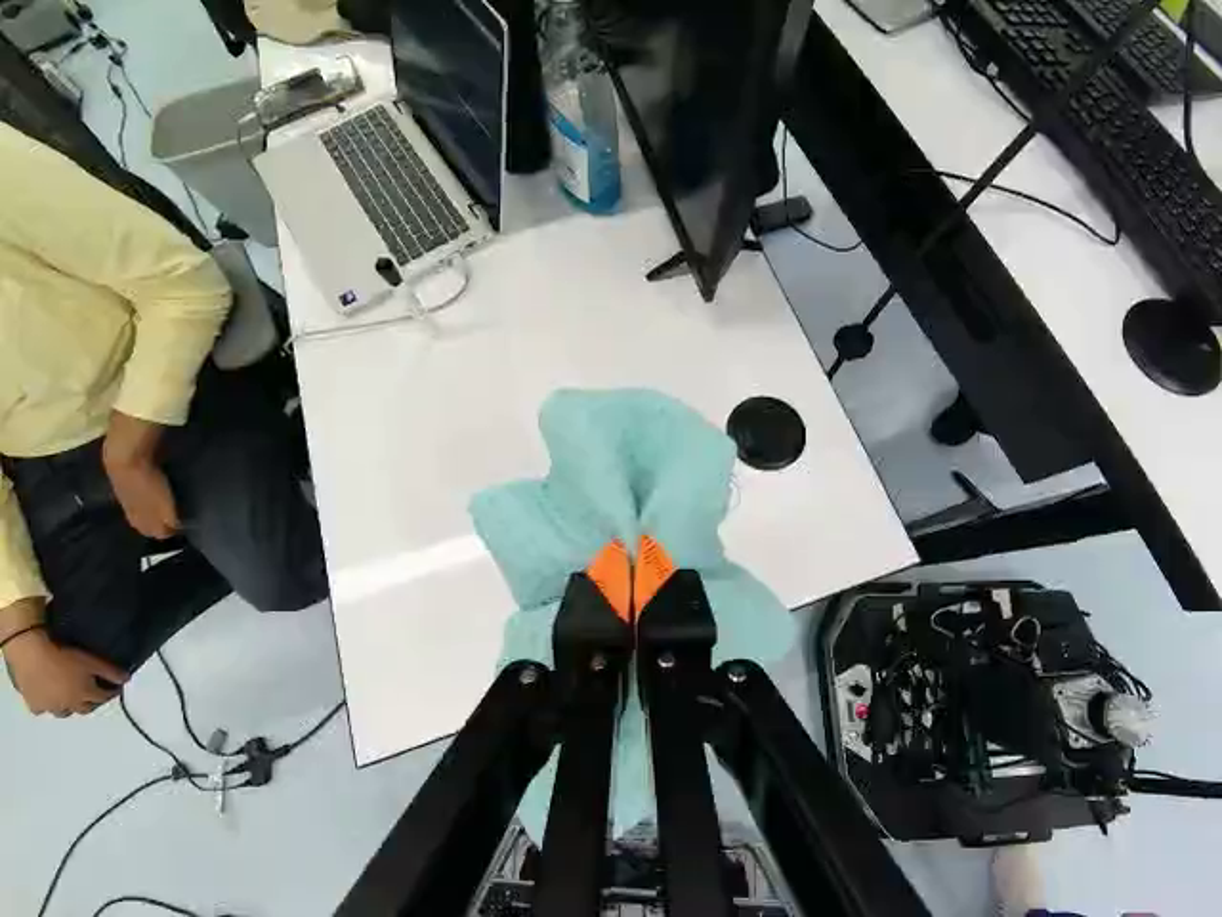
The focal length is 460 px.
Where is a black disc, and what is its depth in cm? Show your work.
Position in the image: (766, 436)
Endpoints: (751, 398), (785, 467)
Size in pixels = sqrt((785 - 751)**2 + (467 - 398)**2) = 77 px
Real size ~ 8.8 cm
Depth = focal length * real size / size in pixels = 460 * 8.8 / 77 = 52.6 cm
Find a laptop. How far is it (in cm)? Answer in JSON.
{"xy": [396, 180], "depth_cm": 61.3}
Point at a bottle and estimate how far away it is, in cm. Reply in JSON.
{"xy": [587, 146], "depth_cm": 51.9}
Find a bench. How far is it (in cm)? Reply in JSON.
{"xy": [407, 461], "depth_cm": 51.7}
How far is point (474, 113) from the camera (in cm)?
51.8
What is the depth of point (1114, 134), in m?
0.389
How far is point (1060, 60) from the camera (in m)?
0.413
